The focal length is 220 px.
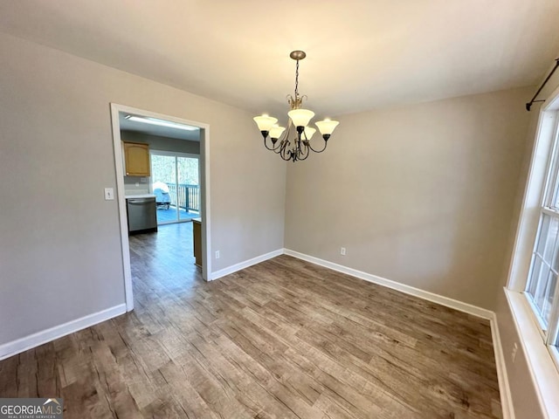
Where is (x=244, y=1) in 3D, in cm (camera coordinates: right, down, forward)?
(-20, -118, 126)

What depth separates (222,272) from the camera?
339 cm

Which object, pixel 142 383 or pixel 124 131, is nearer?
pixel 142 383

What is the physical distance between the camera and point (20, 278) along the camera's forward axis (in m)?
1.84

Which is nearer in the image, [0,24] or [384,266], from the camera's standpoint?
[0,24]

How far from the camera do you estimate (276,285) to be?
3189 millimetres

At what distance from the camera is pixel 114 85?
214 centimetres

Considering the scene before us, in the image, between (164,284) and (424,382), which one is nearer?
(424,382)

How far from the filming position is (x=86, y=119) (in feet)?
6.63

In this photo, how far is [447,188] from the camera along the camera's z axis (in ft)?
8.68

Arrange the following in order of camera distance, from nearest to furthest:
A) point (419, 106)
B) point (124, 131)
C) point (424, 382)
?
point (424, 382) → point (419, 106) → point (124, 131)

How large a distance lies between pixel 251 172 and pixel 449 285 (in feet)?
10.1

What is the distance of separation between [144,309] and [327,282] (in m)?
2.39

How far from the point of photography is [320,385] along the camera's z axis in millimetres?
1662

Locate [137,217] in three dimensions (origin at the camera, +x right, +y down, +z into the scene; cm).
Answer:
(-357, 21, 559)

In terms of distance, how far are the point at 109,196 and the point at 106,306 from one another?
1.15 meters

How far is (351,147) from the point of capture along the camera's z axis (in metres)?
3.38

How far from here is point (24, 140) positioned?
1.76m

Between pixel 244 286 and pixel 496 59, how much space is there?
344 cm

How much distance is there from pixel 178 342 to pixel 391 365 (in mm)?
1874

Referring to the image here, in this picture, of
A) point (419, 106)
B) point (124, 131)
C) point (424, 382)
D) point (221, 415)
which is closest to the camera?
point (221, 415)

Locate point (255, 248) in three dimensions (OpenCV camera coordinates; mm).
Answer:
(-424, 686, 3922)

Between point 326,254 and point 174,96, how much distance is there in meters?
3.17
